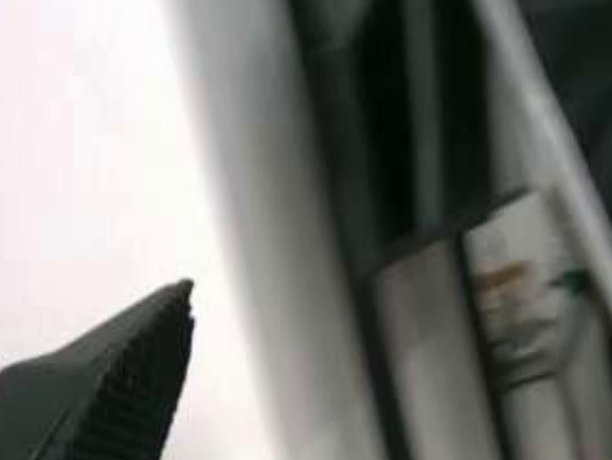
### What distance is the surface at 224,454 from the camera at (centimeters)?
It's roughly 88.9 centimeters from the lens.

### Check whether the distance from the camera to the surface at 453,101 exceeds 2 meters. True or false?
false

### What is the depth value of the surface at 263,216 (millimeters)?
Its depth is about 919 millimeters.

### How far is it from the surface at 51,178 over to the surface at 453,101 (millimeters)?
About 559 millimeters.

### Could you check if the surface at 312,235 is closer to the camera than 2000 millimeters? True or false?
true

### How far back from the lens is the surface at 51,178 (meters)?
I'd estimate 0.961 meters.

